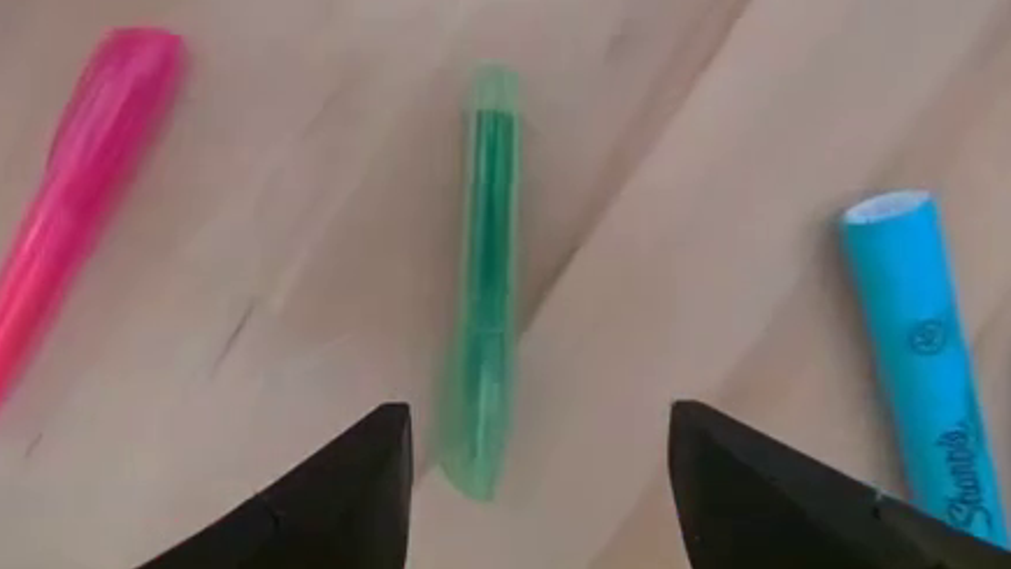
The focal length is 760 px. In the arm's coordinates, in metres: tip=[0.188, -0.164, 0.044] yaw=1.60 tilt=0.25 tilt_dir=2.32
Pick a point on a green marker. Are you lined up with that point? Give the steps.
Green marker: at (489, 275)
Where the gripper would land: (478, 353)
Error right in the image ≈ 0.001 m
Error up in the image ≈ 0.017 m
Image right, in the arm's axes = (cos(yaw), sin(yaw)) = (cos(1.60), sin(1.60)) = (-0.029, 1.000)
Image up, in the arm's axes = (-sin(yaw), cos(yaw)) = (-1.000, -0.029)
Move = error right × image right + error up × image up = 0.001 × (-0.029, 1.000) + 0.017 × (-1.000, -0.029) = (-0.017, 0.001) m
New position = tip + move = (0.188, -0.164) + (-0.017, 0.001) = (0.171, -0.163) m
Length of the move = √((-0.017)² + 0.001²) = 0.017 m
Lined up (within 0.02 m)? 0.017 < 0.02, so yes
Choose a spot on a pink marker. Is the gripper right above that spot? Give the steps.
Pink marker: at (59, 224)
Where the gripper would land: (478, 353)
Error right in the image ≈ -0.082 m
Error up in the image ≈ 0.028 m
Image right, in the arm's axes = (cos(yaw), sin(yaw)) = (cos(1.60), sin(1.60)) = (-0.029, 1.000)
Image up, in the arm's axes = (-sin(yaw), cos(yaw)) = (-1.000, -0.029)
Move = error right × image right + error up × image up = -0.082 × (-0.029, 1.000) + 0.028 × (-1.000, -0.029) = (-0.026, -0.083) m
New position = tip + move = (0.188, -0.164) + (-0.026, -0.083) = (0.162, -0.247) m
Length of the move = √((-0.026)² + (-0.083)²) = 0.087 m
Lined up (within 0.02 m)? 0.087 ≥ 0.02, so no
